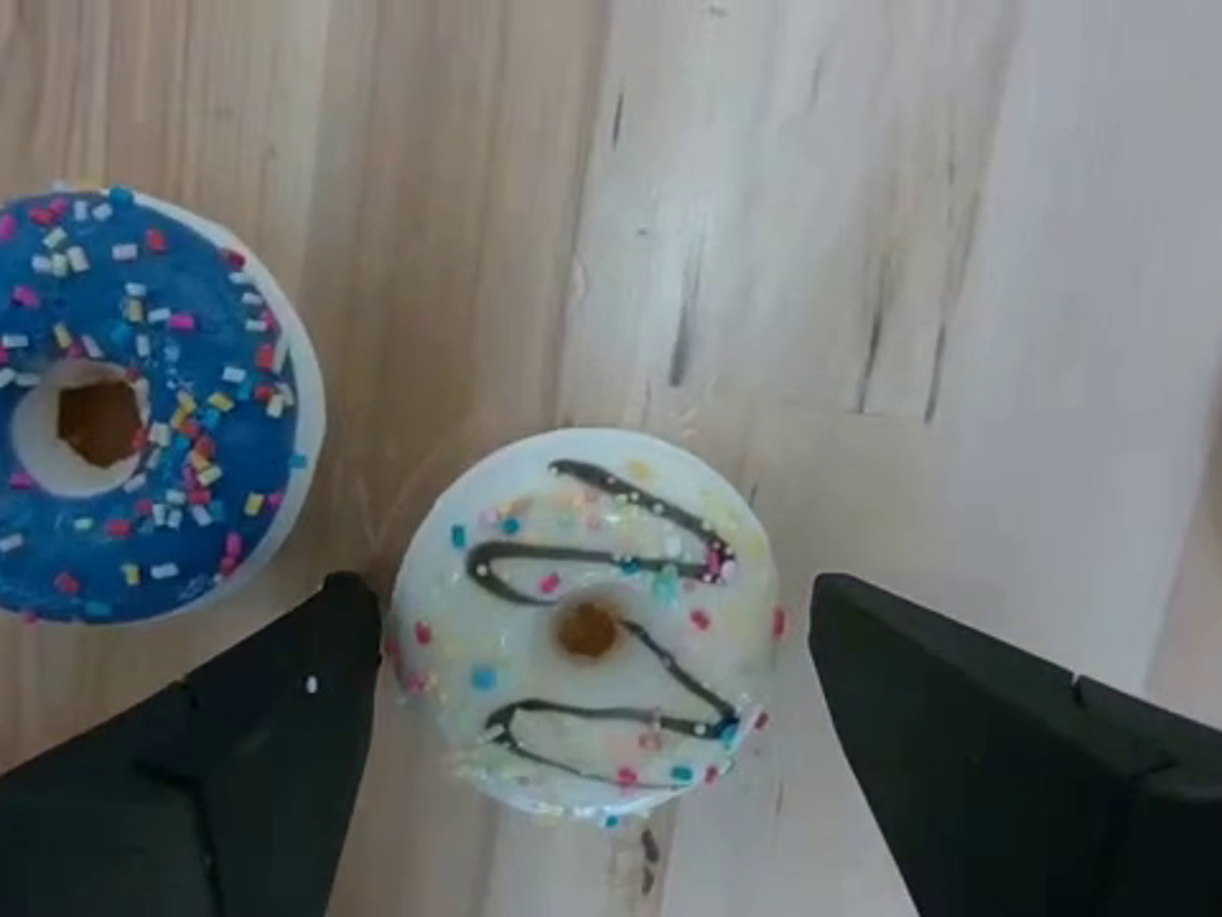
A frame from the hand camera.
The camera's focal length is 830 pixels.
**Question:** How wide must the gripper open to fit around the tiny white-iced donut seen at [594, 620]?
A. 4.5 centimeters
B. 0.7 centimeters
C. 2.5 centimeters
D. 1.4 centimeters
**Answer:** A

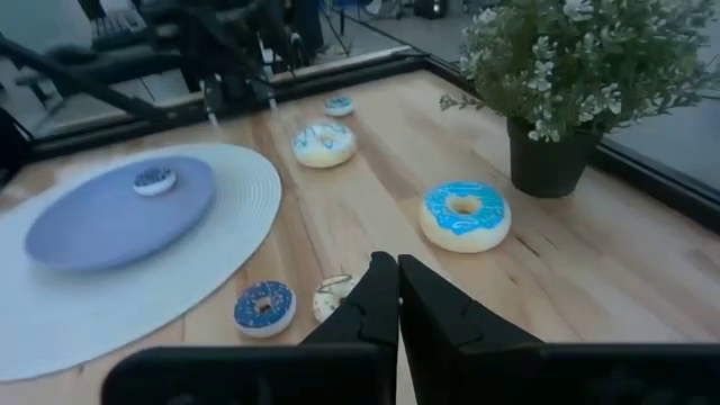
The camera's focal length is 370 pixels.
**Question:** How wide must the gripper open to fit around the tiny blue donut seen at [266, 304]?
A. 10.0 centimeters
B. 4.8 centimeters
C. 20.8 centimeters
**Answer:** B

